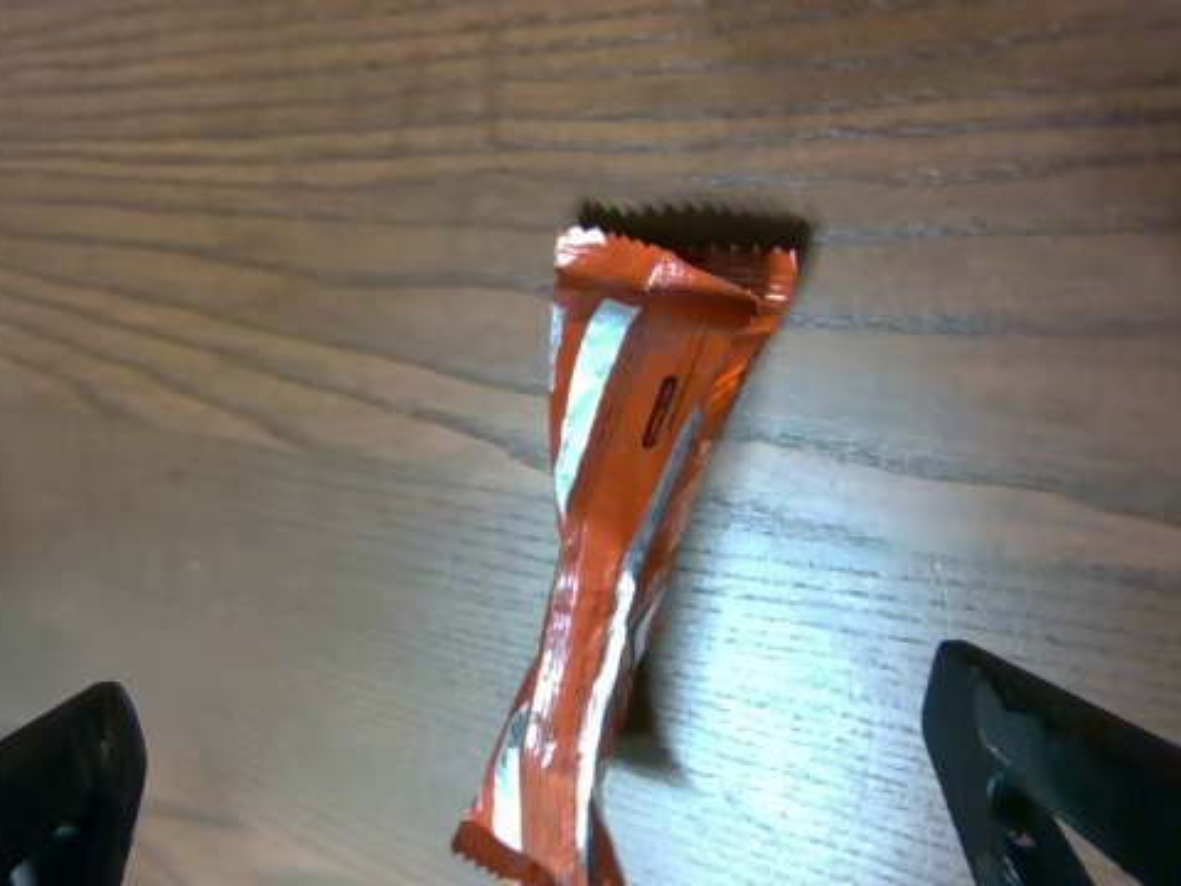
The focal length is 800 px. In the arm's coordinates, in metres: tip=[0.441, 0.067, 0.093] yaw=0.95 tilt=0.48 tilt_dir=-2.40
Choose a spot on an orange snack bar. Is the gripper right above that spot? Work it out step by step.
Orange snack bar: pixel (665, 311)
Where the gripper would land: (681, 507)
Gap right in the image ≈ -0.009 m
Gap up in the image ≈ 0.037 m
Image right, in the arm's axes = (cos(yaw), sin(yaw)) = (cos(0.95), sin(0.95)) = (0.582, 0.813)
Image up, in the arm's axes = (-sin(yaw), cos(yaw)) = (-0.813, 0.582)
Move = gap right · image right + gap up · image up = -0.009 · (0.582, 0.813) + 0.037 · (-0.813, 0.582) = (-0.035, 0.014) m
Target = tip + move = (0.441, 0.067) + (-0.035, 0.014) = (0.406, 0.081) m
Distance to move = √((-0.035)² + 0.014²) = 0.038 m
Lined up (within 0.02 m)? 0.038 ≥ 0.02, so no
